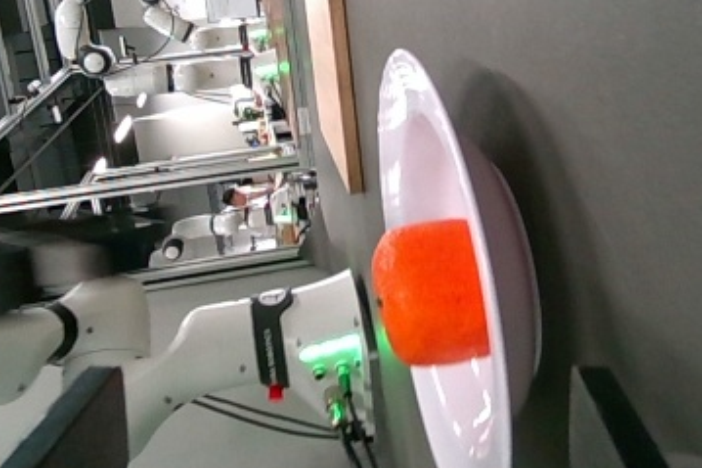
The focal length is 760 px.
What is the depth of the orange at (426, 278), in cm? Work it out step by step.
True size ≈ 6.3 cm
Opposite edges: (416, 224), (442, 365)
Size in pixels = √((442 - 416)² + (365 - 224)²) = 143 px
Distance from the camera = focal length × true size / size in pixels = 760 × 6.3 / 143 = 33.5 cm
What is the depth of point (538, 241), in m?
0.308
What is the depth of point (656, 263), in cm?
21.1
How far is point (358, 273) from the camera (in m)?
1.066
